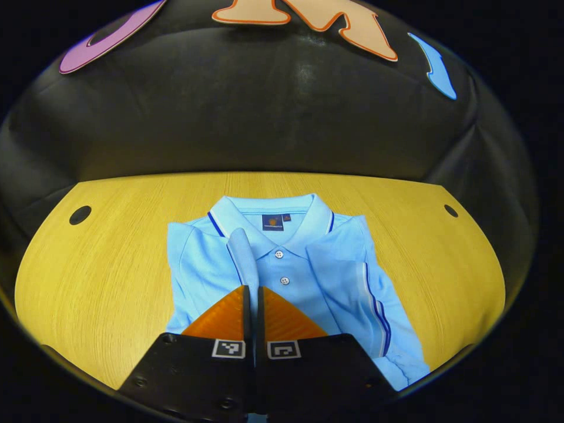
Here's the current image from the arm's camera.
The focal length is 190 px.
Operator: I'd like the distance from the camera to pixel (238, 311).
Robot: Around 99 mm.
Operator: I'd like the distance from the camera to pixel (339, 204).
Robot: Around 291 mm.
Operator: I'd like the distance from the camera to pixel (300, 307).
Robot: Around 152 mm.
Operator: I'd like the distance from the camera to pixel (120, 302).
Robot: Around 112 mm.
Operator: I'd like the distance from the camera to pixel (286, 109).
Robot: Around 251 mm.
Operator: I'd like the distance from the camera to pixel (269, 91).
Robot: Around 223 mm.
